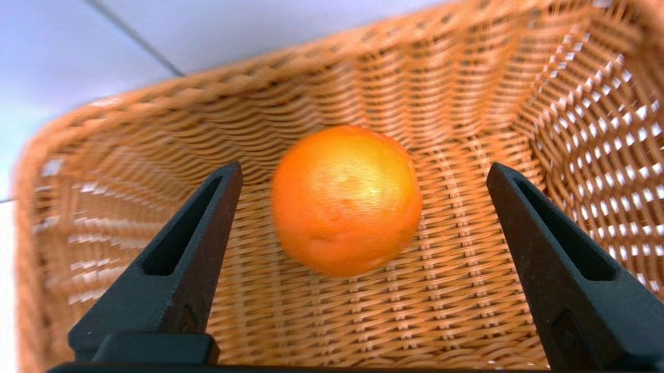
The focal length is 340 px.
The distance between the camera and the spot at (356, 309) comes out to 20 cm.
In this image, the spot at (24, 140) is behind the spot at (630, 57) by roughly 5 cm.
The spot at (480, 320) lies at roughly 19 cm from the camera.
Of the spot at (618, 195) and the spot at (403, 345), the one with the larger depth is the spot at (403, 345).
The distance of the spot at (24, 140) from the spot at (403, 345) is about 24 cm.
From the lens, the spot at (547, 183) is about 19 cm away.
